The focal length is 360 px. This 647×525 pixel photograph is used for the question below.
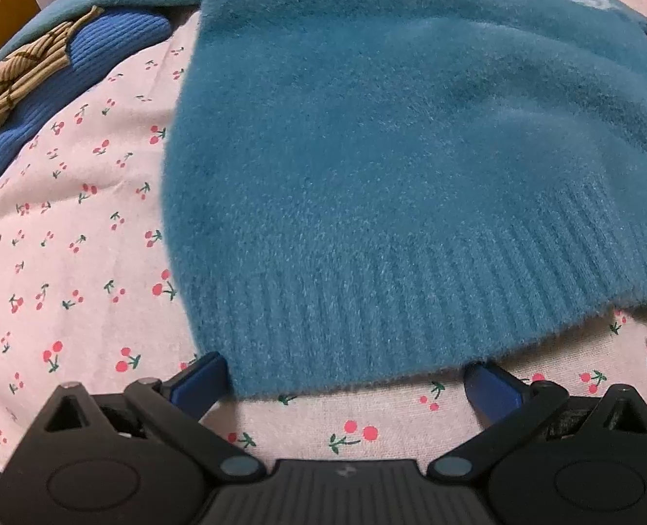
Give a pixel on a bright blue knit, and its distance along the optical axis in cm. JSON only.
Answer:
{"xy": [65, 84], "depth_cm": 22.2}

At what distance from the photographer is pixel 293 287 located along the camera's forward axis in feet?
0.473

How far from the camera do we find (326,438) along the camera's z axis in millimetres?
124

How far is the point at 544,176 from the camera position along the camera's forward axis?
14.2cm

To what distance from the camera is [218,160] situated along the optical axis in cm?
17.2

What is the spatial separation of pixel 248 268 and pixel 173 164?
0.074m

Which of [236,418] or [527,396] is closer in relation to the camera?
[527,396]

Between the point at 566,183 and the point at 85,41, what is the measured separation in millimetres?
357

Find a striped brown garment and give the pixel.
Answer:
(7, 84)

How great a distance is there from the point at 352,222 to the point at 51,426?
13.3 cm

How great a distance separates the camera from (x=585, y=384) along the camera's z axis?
0.384 ft

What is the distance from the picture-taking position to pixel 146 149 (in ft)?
0.651

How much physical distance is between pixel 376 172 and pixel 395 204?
0.019 meters

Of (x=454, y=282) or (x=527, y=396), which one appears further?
(x=454, y=282)

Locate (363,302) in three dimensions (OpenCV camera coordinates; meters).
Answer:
(0.016, 0.015, 0.139)

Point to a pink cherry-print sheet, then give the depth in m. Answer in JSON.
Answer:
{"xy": [61, 249], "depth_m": 0.178}

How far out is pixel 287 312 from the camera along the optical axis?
14.1 centimetres

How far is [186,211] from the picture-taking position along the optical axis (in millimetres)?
160

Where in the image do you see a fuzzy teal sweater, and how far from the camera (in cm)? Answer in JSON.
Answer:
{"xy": [415, 132], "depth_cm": 17.0}

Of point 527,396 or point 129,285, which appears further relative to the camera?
point 129,285

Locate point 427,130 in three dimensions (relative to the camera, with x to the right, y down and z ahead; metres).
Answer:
(0.052, -0.068, 0.170)
